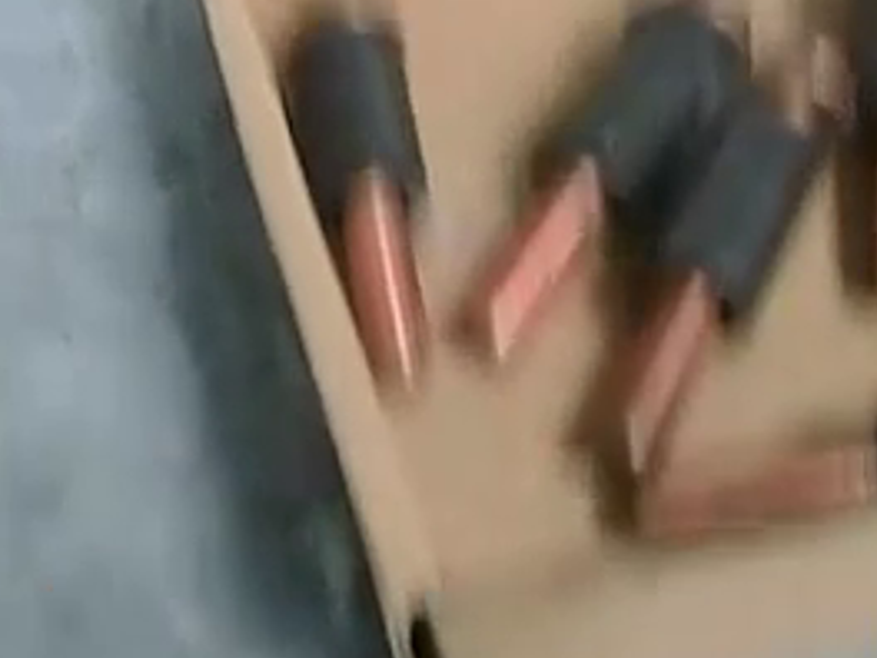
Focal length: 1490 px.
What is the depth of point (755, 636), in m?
0.170
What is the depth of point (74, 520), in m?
0.209
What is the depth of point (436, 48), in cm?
25.0
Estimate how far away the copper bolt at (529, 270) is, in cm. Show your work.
Actual size ≈ 3.0 cm
Opposite edges: (472, 344), (596, 184)
Size in pixels = sqrt((596 - 472)^2 + (344 - 184)^2) = 202 px
Distance from the camera = focal length * actual size / size in pixels = 1490 * 3.0 / 202 = 22.1 cm
